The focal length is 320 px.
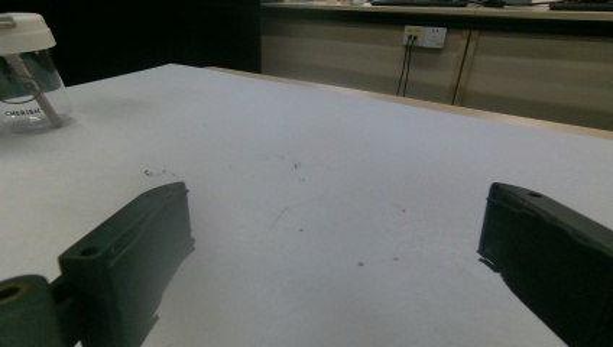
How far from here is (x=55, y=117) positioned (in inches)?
14.16

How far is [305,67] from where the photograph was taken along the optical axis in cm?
165.0

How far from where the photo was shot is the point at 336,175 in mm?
270

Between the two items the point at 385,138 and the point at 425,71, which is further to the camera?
the point at 425,71

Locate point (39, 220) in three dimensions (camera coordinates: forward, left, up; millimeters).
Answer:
(220, 188, -33)

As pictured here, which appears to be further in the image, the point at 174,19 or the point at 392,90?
the point at 392,90

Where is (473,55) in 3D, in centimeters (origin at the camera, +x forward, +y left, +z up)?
(129.5, -69.4, 48.7)

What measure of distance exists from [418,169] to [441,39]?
1.266 metres

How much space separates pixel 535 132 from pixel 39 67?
54.0 cm

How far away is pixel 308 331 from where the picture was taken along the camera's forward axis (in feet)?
0.488

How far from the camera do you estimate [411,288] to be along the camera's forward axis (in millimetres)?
169

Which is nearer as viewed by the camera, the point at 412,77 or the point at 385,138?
the point at 385,138

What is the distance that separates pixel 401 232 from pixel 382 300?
0.189ft

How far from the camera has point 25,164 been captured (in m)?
0.291

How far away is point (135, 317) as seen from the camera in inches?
2.60

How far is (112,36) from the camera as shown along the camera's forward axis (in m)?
0.835

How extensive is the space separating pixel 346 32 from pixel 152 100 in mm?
1233

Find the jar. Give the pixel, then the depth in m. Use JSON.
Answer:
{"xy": [29, 75], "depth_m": 0.321}
